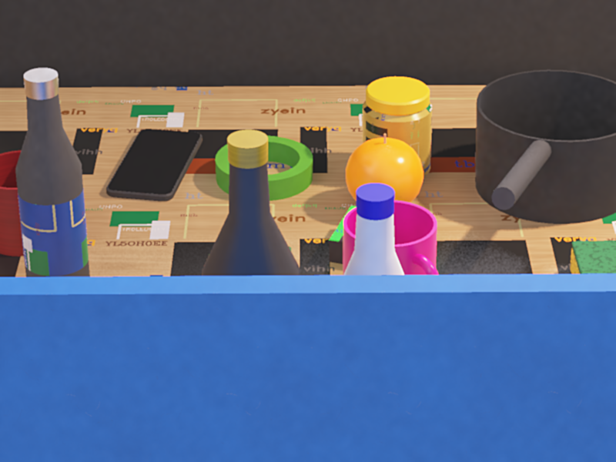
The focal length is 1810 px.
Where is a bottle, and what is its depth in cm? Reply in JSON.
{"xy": [50, 186], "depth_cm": 163.1}
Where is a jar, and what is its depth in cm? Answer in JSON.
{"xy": [400, 115], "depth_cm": 186.7}
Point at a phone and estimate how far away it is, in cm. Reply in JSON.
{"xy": [155, 165], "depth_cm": 193.7}
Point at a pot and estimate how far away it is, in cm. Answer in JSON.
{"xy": [558, 165], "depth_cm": 180.3}
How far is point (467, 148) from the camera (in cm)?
198.4
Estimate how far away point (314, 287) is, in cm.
108.0
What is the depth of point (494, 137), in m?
1.83
